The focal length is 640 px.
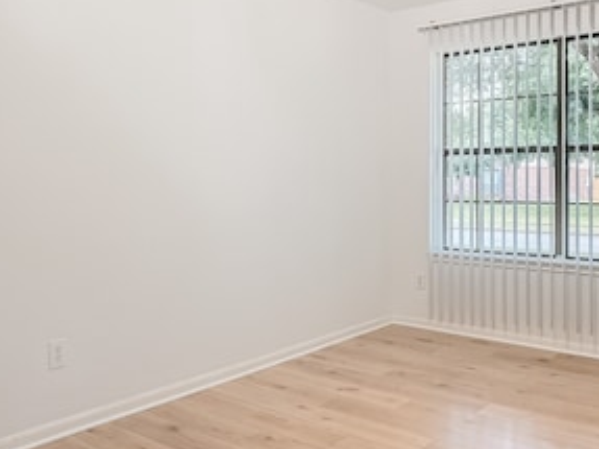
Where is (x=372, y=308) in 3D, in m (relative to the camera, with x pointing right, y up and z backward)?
(0.55, -0.61, -4.92)

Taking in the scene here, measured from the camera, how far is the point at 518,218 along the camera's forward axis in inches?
173

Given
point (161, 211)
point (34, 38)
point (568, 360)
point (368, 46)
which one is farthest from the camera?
point (368, 46)

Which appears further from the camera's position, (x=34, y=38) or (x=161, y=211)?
(x=161, y=211)

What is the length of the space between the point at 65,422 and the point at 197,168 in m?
1.39

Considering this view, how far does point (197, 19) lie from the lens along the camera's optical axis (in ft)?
11.3

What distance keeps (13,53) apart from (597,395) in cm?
328

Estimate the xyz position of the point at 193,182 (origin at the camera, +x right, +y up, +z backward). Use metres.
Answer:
(-0.58, 0.24, -3.49)

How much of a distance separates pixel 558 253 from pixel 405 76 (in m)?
1.72

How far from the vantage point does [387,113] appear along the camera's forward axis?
5.00 metres

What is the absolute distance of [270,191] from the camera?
3989mm

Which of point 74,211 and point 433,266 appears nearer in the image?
point 74,211

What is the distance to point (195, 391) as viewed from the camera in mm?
3527

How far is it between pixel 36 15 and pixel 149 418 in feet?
6.32

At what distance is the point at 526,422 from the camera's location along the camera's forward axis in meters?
3.07

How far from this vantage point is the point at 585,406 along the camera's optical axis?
3270 mm

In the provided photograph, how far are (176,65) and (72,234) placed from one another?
1.04 metres

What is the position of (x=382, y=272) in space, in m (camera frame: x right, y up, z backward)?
(0.65, -0.36, -5.02)

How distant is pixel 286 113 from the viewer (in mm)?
4092

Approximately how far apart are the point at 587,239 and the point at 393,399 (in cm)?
174

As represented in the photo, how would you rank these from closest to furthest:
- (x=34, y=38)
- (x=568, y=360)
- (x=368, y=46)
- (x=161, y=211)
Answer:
(x=34, y=38) < (x=161, y=211) < (x=568, y=360) < (x=368, y=46)

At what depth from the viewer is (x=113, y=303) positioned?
316 cm

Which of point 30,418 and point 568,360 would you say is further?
point 568,360
